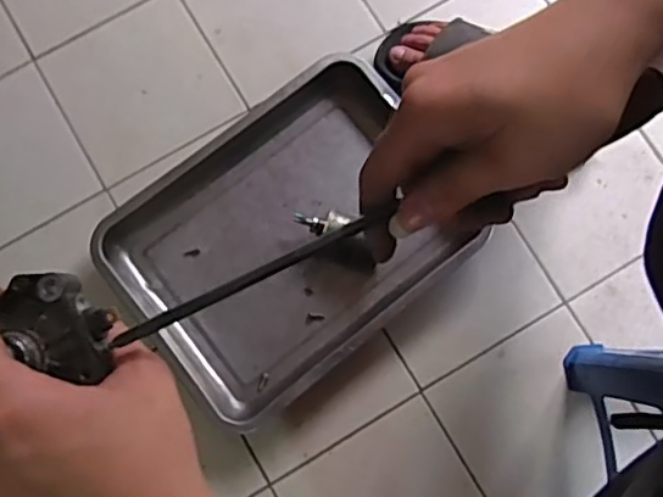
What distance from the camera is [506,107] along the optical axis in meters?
0.28

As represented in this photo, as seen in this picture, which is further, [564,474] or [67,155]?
[67,155]

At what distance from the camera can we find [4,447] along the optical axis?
0.26m

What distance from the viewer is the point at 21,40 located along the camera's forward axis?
877 millimetres

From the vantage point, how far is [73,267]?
78.9 centimetres

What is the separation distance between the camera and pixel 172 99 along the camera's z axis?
0.87 meters

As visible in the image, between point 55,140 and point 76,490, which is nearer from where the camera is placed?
point 76,490

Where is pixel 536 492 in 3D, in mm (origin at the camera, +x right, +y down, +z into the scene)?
(226, 269, 769)

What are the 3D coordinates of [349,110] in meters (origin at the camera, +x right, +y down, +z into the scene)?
(0.022, -0.170, 0.855)

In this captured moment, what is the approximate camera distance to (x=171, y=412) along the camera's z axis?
296mm

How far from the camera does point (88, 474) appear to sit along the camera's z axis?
26.6cm

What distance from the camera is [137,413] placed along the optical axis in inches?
11.24

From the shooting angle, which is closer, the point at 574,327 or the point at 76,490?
the point at 76,490

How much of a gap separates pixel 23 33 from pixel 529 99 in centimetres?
78.9

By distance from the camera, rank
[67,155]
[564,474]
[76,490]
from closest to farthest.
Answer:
1. [76,490]
2. [564,474]
3. [67,155]

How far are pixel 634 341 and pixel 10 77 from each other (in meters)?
0.81

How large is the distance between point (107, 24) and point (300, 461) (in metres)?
0.59

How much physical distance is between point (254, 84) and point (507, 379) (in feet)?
1.54

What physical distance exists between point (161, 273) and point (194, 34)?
309 millimetres

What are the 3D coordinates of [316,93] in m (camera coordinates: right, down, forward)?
(-0.019, -0.189, 0.849)

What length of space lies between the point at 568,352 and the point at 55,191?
63.6 centimetres

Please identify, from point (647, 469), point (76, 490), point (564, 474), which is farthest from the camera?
point (564, 474)

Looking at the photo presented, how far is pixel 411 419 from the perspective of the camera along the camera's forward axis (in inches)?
31.04
